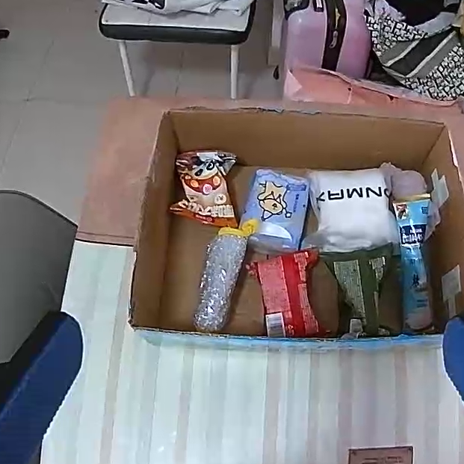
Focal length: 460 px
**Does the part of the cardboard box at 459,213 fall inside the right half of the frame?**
yes

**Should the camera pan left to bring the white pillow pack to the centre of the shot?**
no

